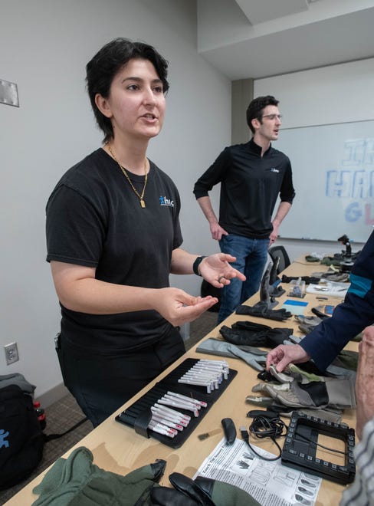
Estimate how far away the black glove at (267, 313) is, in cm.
157.0
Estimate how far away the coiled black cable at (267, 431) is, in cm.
80.8
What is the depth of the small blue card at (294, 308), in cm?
173.5
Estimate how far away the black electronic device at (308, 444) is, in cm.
74.3
